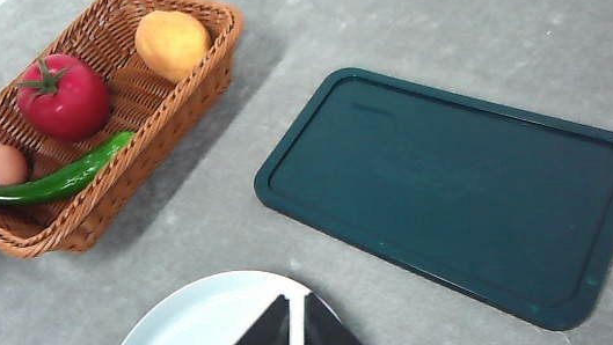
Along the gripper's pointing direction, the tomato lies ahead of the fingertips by 382 millimeters.
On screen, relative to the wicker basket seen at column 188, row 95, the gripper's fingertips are lower.
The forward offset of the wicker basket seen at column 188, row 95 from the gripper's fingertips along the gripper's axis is 348 millimeters.
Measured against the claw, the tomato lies left.
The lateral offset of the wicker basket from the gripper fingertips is 92 millimeters to the left.
